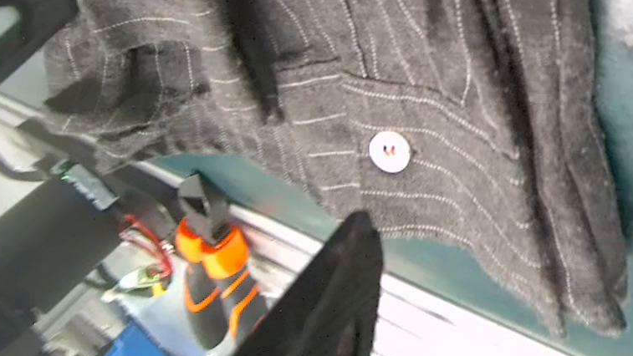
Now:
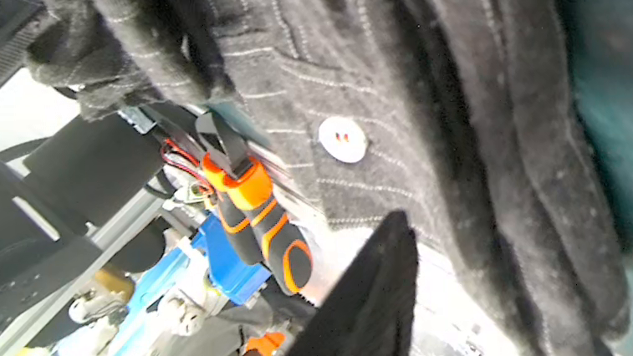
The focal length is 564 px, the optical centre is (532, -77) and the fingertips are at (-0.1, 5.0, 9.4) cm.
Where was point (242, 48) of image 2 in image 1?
[300, 78]
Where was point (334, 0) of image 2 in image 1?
[435, 14]
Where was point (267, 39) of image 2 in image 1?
[330, 67]
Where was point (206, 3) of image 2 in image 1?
[269, 42]
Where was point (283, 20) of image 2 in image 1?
[357, 45]
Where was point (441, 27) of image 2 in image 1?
[510, 32]
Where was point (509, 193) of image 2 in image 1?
[551, 159]
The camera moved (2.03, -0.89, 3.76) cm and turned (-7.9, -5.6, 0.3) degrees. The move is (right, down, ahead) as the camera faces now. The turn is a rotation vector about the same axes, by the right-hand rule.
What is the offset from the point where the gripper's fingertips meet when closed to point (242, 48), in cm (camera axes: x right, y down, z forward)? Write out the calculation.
In image 1: (300, 78)
Lens distortion: small
Corrected for the turn = (300, 78) rotated by (7.9, 5.6, -0.3) degrees = (368, -6)
Disparity in x = 368 − 242 = 126 px
Pixels from centre = 368 − 532 = -164 px
Depth = (focal length × move right − pixels from centre × move ahead) ÷ disparity = (564 × 2.03 − (-164) × 3.76) ÷ 126 = (1144.92 − (-616.64)) ÷ 126 = 1761.56 ÷ 126 = 14.0 cm
Right of the camera ≈ -7.2 cm
Down from the camera ≈ 2.9 cm
Offset = (right, down, depth) − fingertips = (-7.2, 2.9, 14.0) − (-0.1, 5.0, 9.4) = (-7.1, -2.1, 4.6) cm
Would closing now pinch that exact spot? no
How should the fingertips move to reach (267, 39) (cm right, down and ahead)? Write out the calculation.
In image 1: (330, 67)
Lens distortion: small
Corrected for the turn = (330, 67) rotated by (7.9, 5.6, -0.3) degrees = (395, -16)
Disparity in x = 395 − 267 = 128 px
Pixels from centre = 395 − 532 = -137 px
Depth = (focal length × move right − pixels from centre × move ahead) ÷ disparity = (564 × 2.03 − (-137) × 3.76) ÷ 128 = (1144.92 − (-515.12)) ÷ 128 = 1660.04 ÷ 128 = 13.0 cm
Right of the camera ≈ -6.1 cm
Down from the camera ≈ 2.5 cm
Offset = (right, down, depth) − fingertips = (-6.1, 2.5, 13.0) − (-0.1, 5.0, 9.4) = (-6.0, -2.5, 3.6) cm
Would closing now pinch that exact spot? no
